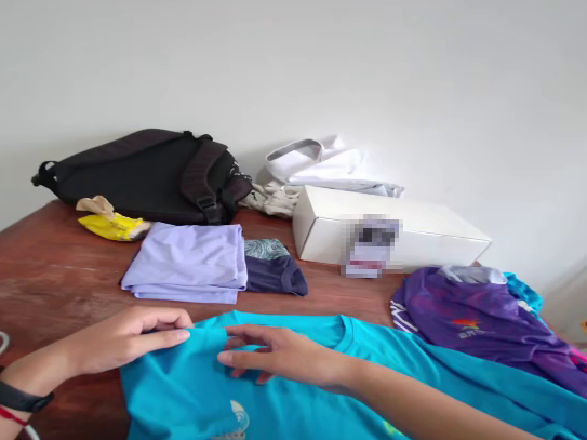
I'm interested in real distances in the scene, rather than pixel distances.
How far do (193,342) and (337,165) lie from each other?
2.477ft

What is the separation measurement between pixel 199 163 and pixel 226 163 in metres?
0.066

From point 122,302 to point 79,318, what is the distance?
0.194ft

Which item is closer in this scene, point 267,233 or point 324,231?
point 324,231

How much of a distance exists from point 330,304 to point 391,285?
0.534 feet

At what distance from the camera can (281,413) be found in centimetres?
31.8

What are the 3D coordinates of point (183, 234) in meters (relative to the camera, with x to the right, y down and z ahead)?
(-0.205, 0.035, 0.606)

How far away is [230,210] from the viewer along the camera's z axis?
67.1 centimetres

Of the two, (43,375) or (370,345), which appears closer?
(43,375)

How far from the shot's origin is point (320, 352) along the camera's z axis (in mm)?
301

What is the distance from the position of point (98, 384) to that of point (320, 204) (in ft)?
1.717

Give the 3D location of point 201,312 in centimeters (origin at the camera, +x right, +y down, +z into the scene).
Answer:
(-13.4, 17.7, 45.6)

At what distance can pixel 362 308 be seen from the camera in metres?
0.532

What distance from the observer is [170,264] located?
498 mm

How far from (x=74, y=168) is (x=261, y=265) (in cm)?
47.4

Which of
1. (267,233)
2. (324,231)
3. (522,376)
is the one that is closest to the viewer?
(522,376)

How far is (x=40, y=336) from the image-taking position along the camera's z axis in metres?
0.355

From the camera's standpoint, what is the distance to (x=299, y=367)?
29.0 centimetres

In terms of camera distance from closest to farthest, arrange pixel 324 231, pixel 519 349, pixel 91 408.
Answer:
pixel 91 408 < pixel 519 349 < pixel 324 231

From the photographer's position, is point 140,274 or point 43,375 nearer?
point 43,375

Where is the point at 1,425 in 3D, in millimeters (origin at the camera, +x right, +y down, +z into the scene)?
(-215, 198, 199)

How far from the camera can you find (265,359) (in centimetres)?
29.7

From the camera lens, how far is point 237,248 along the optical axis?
60.8 cm
